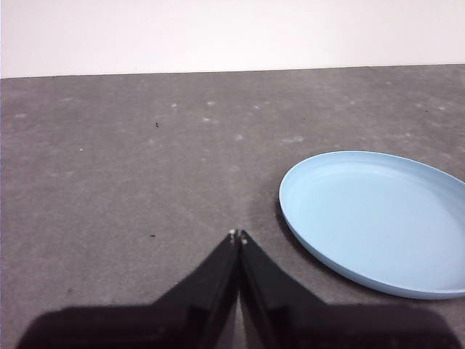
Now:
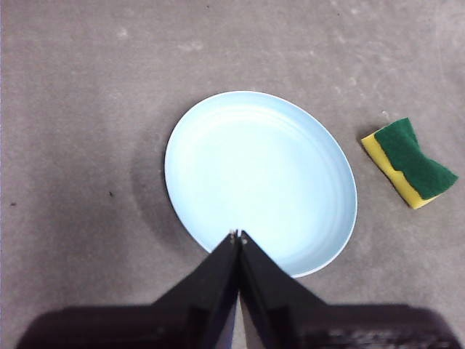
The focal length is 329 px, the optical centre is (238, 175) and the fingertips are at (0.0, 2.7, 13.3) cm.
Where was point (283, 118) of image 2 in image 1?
[393, 172]
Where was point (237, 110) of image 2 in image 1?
[342, 167]
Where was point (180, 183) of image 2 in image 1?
[296, 221]
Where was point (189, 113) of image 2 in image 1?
[294, 169]
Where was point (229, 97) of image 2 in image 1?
[332, 156]
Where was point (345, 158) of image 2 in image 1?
out of view
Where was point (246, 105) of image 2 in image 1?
[350, 163]
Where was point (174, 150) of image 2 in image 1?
[286, 195]
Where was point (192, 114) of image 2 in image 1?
[297, 169]
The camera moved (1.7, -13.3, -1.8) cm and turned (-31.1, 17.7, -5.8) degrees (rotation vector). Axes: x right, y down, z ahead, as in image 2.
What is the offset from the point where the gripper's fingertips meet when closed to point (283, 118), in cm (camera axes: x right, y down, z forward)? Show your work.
Same point in image 1: (393, 172)
Lens distortion: small
Without the rotation = (393, 172) rotated by (31.1, -17.7, 5.8) degrees = (302, -5)
Disparity in y = -5 - 118 = -123 px
Pixels from centre = -5 - 175 = -180 px
Depth = (focal length * move down - pixels from centre * move ahead) / disparity = (329 * (-13.3) - (-180) * (-1.8)) / (-123) = (-4375.7 - 324) / (-123) = -4699.7 / (-123) = 38.2 cm
Right of the camera = (x - centre x) * depth / focal length = (283 - 238) * 38.2 / 329 = 5.2 cm
Down from the camera = (y - centre y) * depth / focal length = (118 - 175) * 38.2 / 329 = -6.6 cm
From the fingertips = (right, down, depth) - fingertips = (5.2, -6.6, 38.2) - (0.0, 2.7, 13.3) = (5.2, -9.3, 24.9) cm
Between the fingers? no
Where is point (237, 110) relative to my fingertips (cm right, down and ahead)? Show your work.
Same point in image 1: (342, 167)
Lens distortion: small
Without the rotation = (342, 167) rotated by (31.1, -17.7, 5.8) degrees = (253, -22)
Disparity in y = -22 - 110 = -132 px
Pixels from centre = -22 - 175 = -197 px
Depth = (focal length * move down - pixels from centre * move ahead) / disparity = (329 * (-13.3) - (-197) * (-1.8)) / (-132) = (-4375.7 - 354.6) / (-132) = -4730.3 / (-132) = 35.8 cm
Right of the camera = (x - centre x) * depth / focal length = (237 - 238) * 35.8 / 329 = -0.1 cm
Down from the camera = (y - centre y) * depth / focal length = (110 - 175) * 35.8 / 329 = -7.1 cm
From the fingertips = (right, down, depth) - fingertips = (-0.1, -7.1, 35.8) - (0.0, 2.7, 13.3) = (-0.1, -9.8, 22.5) cm
Between the fingers? no
